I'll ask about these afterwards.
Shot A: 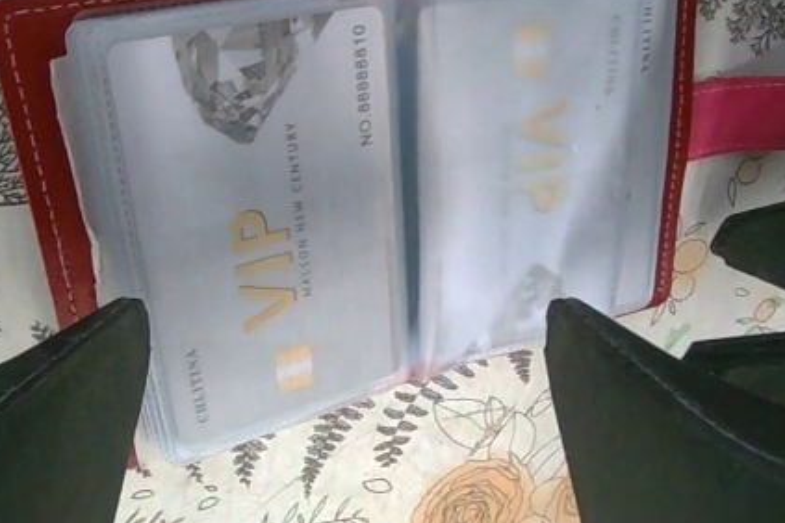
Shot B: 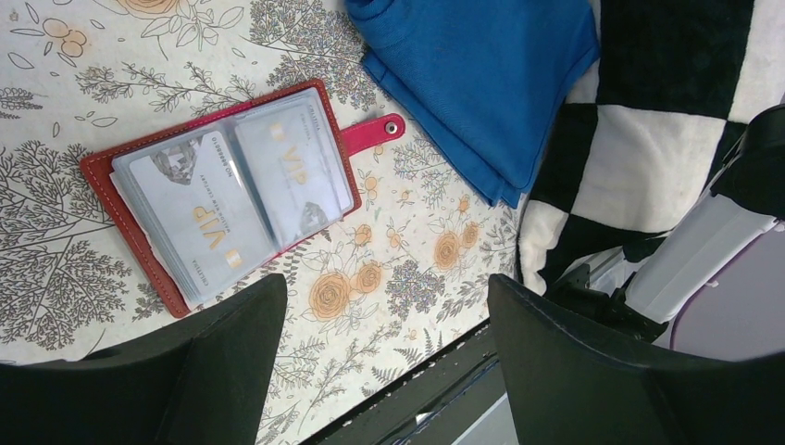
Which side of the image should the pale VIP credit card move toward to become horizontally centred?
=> right
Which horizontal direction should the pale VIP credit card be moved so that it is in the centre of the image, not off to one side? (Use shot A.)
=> right
